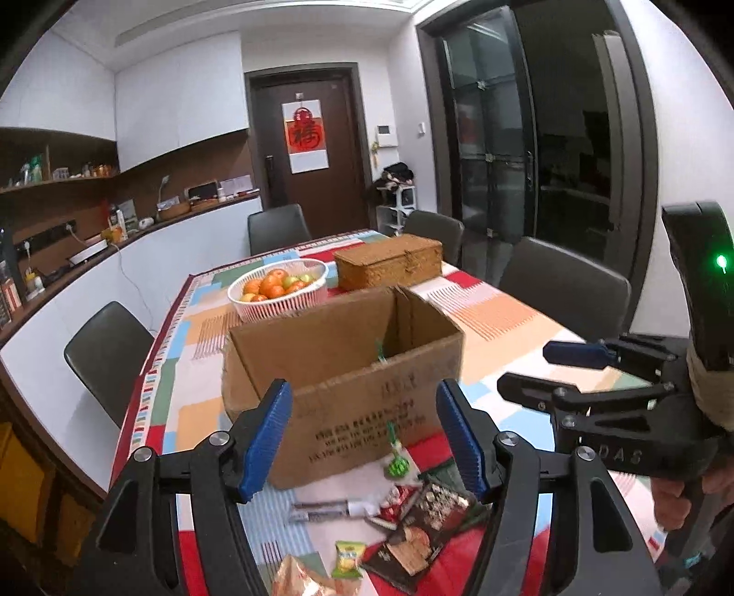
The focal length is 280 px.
Question: what depth is point (475, 114) at
Answer: Point (475, 114) sits about 137 centimetres away.

Question: Would point (473, 299) be farther from the viewpoint than point (382, 159)?
Answer: No.

Question: point (469, 264) further from lens than point (229, 108)
Answer: Yes.

Question: How far back from the lens is point (281, 233)?
Answer: I'd say 167 centimetres.

Question: How far is point (473, 299) to point (229, 108)?
Answer: Somewhere around 195 centimetres.

Question: What is the depth value of point (278, 130)?
Answer: 196 centimetres.

